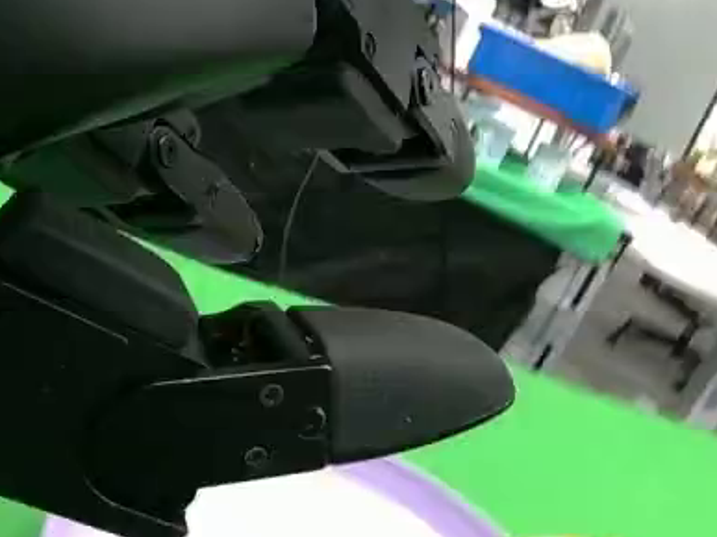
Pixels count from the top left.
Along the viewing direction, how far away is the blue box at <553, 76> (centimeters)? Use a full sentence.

The z-distance from the camera to the blue box at <553, 76> is 106.0 cm.

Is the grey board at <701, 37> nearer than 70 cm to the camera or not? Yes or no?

no

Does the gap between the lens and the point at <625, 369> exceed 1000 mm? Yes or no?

yes

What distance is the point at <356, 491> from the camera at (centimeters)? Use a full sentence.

The depth of the point at <356, 491> is 31.8 cm.

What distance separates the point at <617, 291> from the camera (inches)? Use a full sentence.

Relative to the camera, the point at <617, 291> sits at a depth of 173.8 in.

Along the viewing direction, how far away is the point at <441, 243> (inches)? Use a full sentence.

From the lens, the point at <441, 243> is about 39.0 in away.

